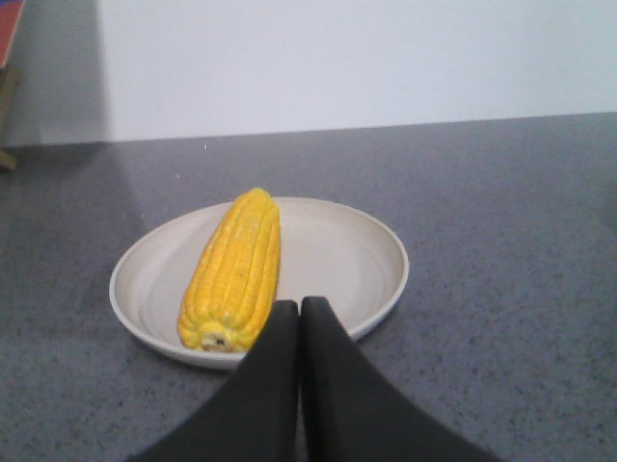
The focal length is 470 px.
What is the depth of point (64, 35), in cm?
63.8
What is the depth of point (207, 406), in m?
0.072
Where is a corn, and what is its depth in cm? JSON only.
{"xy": [228, 298], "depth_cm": 25.0}
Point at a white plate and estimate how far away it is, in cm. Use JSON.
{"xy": [341, 255], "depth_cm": 36.6}
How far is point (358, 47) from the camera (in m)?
0.658
